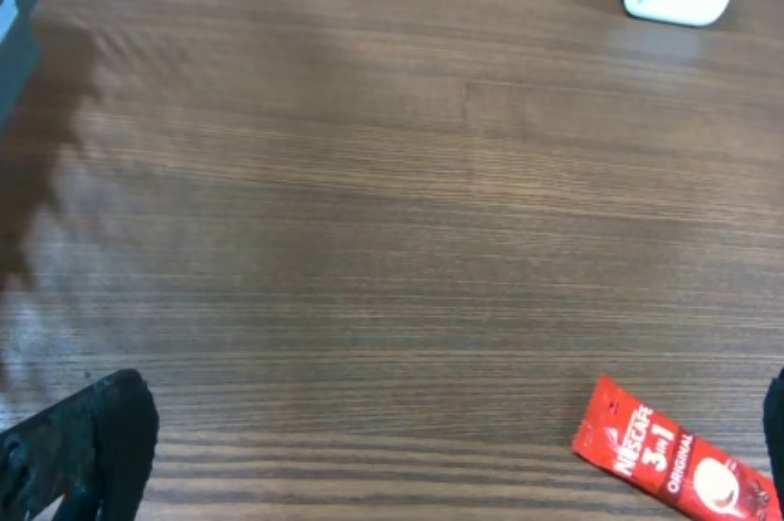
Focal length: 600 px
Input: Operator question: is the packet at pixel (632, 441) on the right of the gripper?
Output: yes
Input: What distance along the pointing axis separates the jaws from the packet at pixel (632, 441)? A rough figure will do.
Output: Roughly 4 inches ahead of the tips.
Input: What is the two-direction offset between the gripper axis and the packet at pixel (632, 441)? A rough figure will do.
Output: Move the gripper 3 inches right and 4 inches down.
